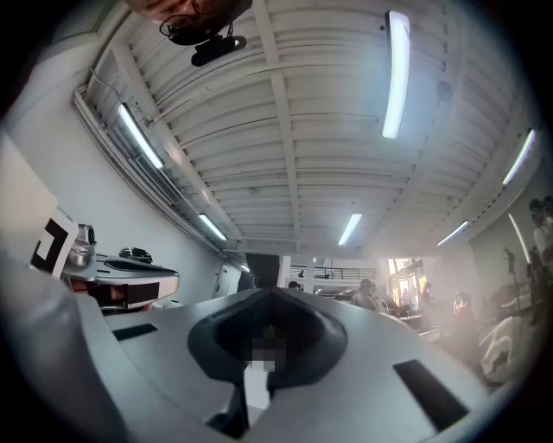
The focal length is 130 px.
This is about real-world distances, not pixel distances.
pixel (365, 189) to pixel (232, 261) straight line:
5.4 metres
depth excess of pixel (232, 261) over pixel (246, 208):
2.8 metres
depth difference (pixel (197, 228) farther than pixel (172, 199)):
1.4 metres
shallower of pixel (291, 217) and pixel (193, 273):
Pixel (291, 217)
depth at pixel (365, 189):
1.8 metres
